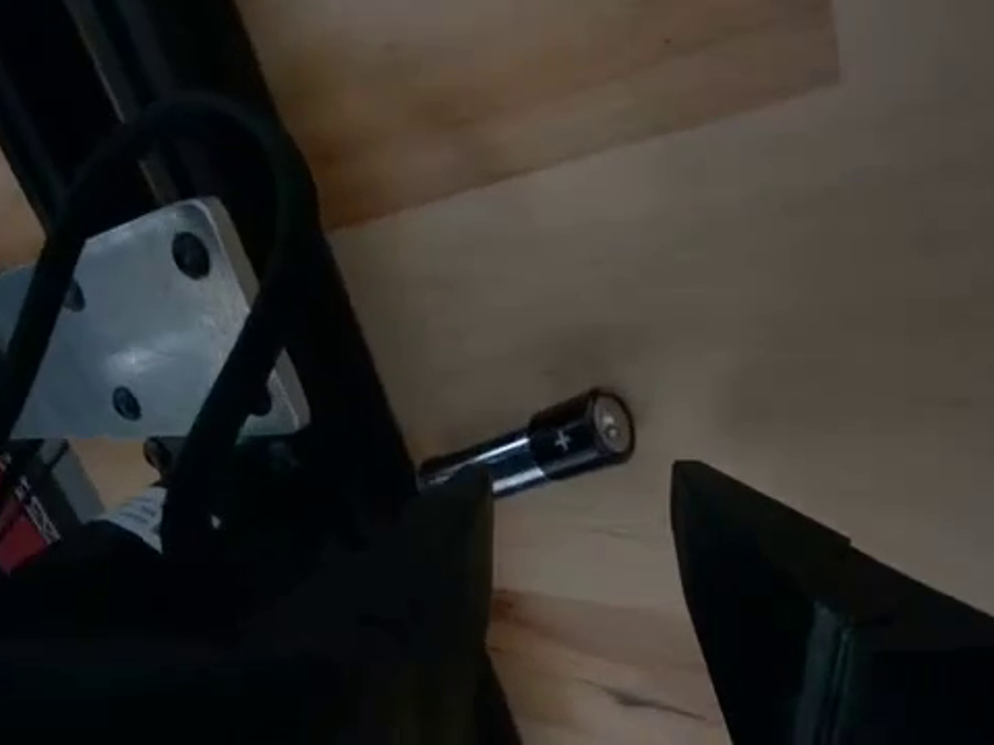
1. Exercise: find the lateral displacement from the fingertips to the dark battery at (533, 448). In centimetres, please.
Left by 0.6 cm
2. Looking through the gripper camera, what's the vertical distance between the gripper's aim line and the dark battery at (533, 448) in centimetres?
Up by 0.1 cm
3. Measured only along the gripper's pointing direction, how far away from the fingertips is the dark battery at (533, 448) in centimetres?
1.6 cm
